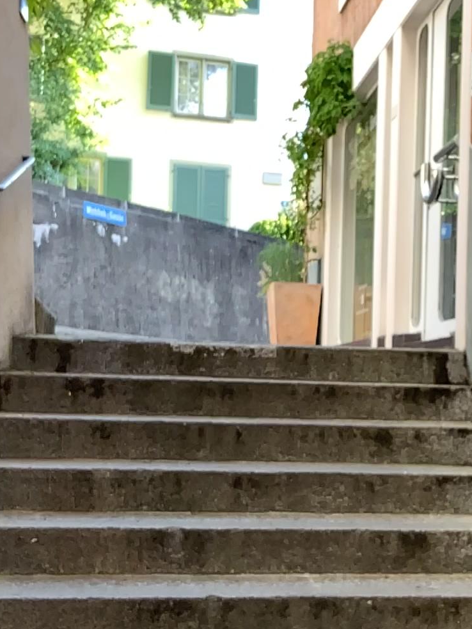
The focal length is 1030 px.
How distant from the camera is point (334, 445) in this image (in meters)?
4.15

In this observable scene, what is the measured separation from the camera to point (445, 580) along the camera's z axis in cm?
333

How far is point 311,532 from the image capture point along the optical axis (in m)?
3.60

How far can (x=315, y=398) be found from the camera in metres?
4.49

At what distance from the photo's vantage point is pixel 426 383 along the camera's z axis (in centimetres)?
469
